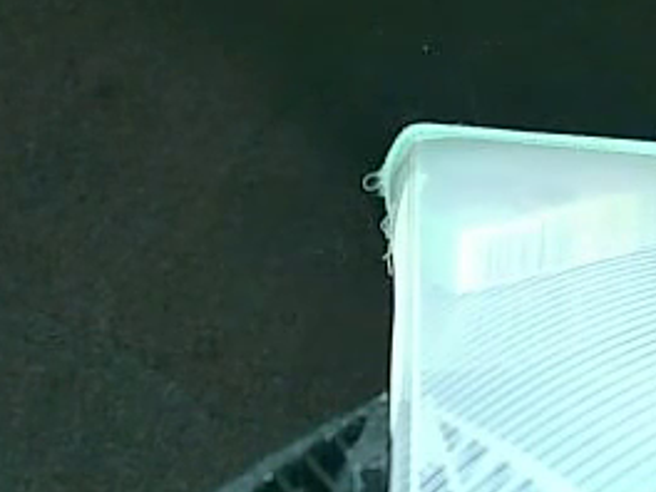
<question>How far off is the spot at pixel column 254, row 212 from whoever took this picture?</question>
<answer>22.7 cm</answer>
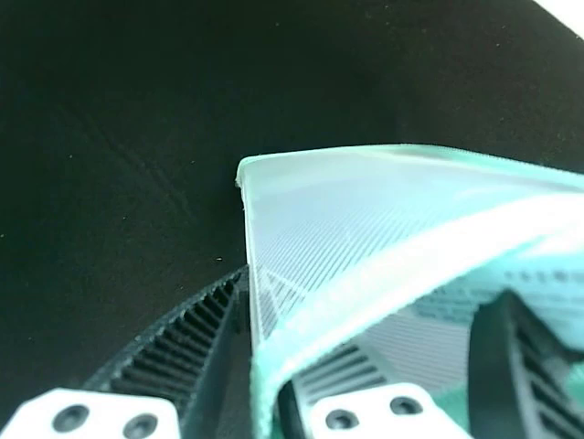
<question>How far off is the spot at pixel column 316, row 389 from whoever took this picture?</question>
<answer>8.3 cm</answer>
